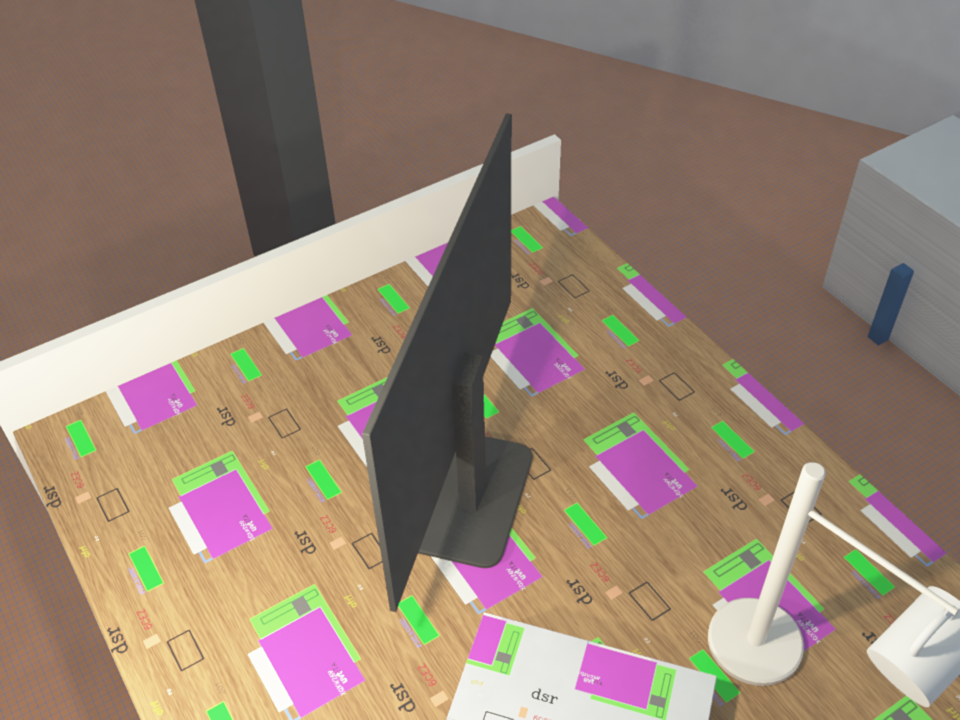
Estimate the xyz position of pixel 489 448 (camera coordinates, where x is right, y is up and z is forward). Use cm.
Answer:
(1.4, -13.2, 161.5)

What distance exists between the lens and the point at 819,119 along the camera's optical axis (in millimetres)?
3346

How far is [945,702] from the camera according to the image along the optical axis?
1344 mm

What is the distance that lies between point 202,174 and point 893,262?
1948 mm

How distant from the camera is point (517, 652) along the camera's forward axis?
1.342 meters

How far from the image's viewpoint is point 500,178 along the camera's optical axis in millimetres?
1404

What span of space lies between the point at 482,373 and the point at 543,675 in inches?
15.06

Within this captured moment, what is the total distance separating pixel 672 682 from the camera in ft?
4.303

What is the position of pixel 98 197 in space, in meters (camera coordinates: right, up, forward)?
(-1.113, 0.474, 3.153)

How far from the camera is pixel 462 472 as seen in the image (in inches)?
58.16

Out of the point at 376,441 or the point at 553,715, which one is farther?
the point at 553,715

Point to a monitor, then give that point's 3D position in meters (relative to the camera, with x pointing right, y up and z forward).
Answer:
(450,401), at (-0.037, -0.052, 1.363)

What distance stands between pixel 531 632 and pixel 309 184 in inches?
54.60

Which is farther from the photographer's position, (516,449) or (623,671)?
(516,449)

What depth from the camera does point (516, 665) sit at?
4.365ft

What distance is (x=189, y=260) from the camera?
296.0 cm

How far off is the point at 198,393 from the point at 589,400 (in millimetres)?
618

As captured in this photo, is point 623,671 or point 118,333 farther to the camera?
point 118,333
